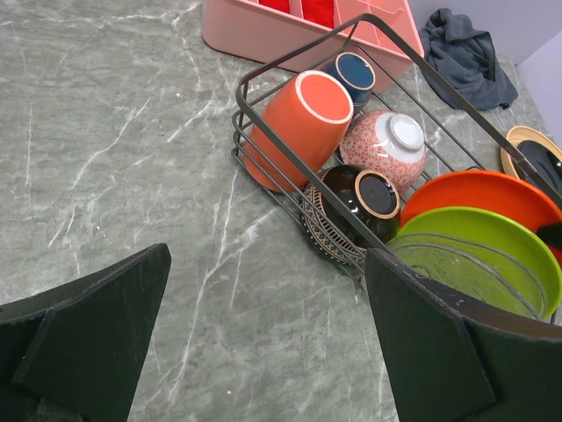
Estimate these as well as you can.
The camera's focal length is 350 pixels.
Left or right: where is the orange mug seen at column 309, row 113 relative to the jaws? Right.
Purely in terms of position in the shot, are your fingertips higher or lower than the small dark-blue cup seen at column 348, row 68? Lower.
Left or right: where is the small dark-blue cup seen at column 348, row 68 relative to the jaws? Right.
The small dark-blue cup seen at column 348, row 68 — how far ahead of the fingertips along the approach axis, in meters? Approximately 0.270 m.
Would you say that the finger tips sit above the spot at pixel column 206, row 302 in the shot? Yes.
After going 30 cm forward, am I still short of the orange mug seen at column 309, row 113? No.
